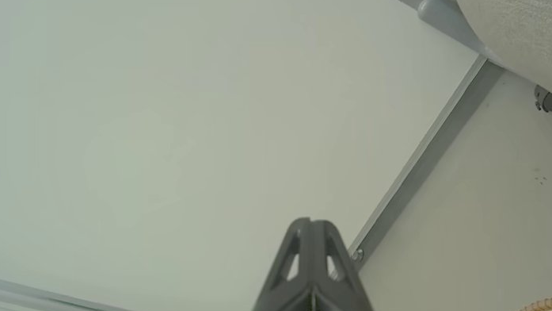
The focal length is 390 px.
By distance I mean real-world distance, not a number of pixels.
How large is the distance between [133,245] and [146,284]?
0.421 feet

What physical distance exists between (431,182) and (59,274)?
0.93 meters

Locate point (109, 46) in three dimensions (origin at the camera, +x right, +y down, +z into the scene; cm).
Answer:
(-29.8, -19.3, 73.5)

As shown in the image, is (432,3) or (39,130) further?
(39,130)

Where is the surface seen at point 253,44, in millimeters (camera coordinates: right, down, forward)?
(-41, -200, 740)

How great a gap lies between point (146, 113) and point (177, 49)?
14.2 centimetres

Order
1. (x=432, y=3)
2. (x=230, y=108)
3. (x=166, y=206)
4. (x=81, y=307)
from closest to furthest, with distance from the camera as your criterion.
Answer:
1. (x=432, y=3)
2. (x=230, y=108)
3. (x=166, y=206)
4. (x=81, y=307)

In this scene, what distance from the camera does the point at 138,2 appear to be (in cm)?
70.6

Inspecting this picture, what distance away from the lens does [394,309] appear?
0.81 meters

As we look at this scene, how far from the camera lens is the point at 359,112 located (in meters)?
0.80

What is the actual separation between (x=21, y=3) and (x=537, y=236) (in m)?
0.92

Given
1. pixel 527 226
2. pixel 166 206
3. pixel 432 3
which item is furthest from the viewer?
pixel 166 206

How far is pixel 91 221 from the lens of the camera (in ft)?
2.95

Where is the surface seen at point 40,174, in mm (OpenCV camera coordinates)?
(-496, 41, 841)

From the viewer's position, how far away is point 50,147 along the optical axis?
32.09 inches

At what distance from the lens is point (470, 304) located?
626mm

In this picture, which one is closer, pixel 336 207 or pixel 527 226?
pixel 527 226

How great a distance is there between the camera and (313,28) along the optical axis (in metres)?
0.73

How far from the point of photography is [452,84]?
77.8 centimetres

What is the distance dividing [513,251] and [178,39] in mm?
678

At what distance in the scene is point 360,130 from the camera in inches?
32.21

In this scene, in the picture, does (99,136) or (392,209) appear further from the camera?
(392,209)

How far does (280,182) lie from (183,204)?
22.7 cm
